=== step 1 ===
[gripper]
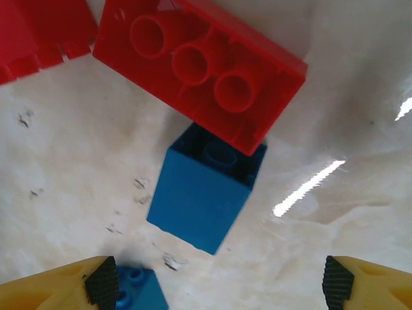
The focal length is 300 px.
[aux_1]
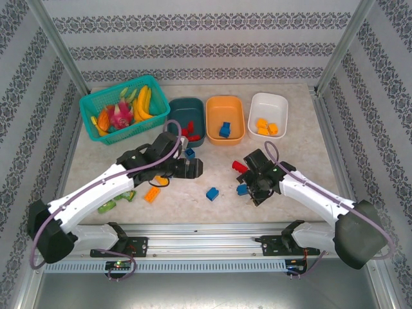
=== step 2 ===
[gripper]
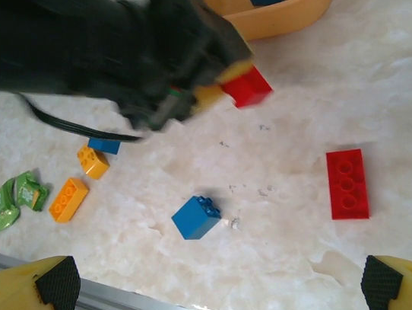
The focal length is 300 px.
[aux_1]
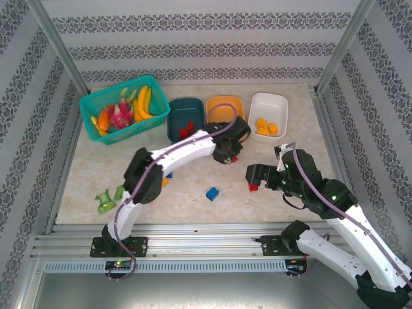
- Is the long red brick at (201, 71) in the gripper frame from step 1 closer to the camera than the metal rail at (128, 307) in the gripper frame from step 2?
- Yes
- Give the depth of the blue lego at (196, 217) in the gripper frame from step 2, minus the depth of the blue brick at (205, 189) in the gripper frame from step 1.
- 8.8 in
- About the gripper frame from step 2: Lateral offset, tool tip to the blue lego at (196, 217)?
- 1.0 in to the left
